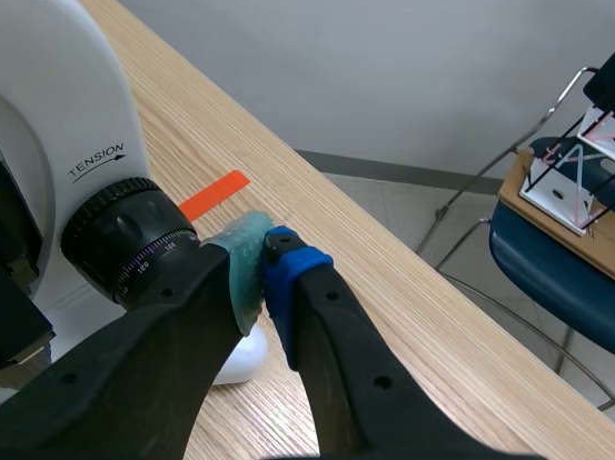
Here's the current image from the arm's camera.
Query: What's the depth of the surface at column 219, row 18 in this frame, in millimeters? Leave out the unit.
Result: 934
Query: Work out how far the surface at column 238, row 388 is from the surface at column 197, row 438. (in millimeters) Leave out the unit.
Result: 42
Query: depth check: the surface at column 87, row 37 vs the surface at column 211, row 87, which is farther
Result: surface at column 211, row 87
